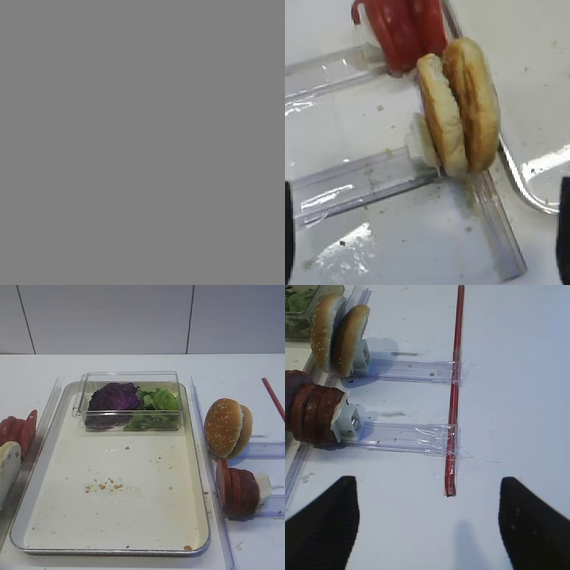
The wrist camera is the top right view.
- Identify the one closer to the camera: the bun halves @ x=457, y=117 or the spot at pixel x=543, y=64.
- It looks like the bun halves @ x=457, y=117 is nearer.
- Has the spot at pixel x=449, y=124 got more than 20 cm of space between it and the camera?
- Yes
